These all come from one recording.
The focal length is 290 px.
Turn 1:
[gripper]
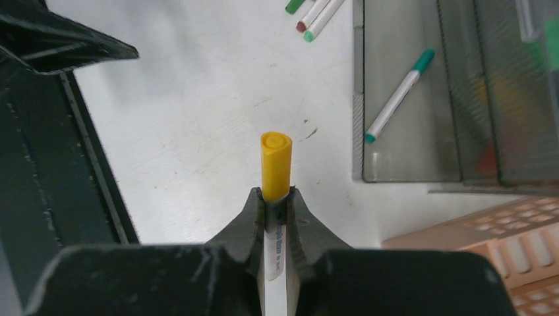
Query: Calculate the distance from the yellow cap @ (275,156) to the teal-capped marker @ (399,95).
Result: 24.6 cm
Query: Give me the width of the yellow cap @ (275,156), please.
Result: 1.2 cm
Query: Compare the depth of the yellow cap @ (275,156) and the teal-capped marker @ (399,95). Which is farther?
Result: the teal-capped marker
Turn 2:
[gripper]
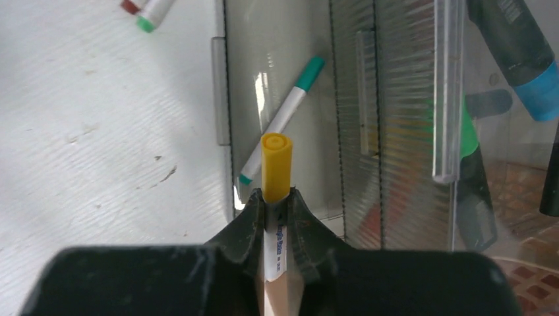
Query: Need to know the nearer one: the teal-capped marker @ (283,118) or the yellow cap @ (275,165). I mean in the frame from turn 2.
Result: the yellow cap
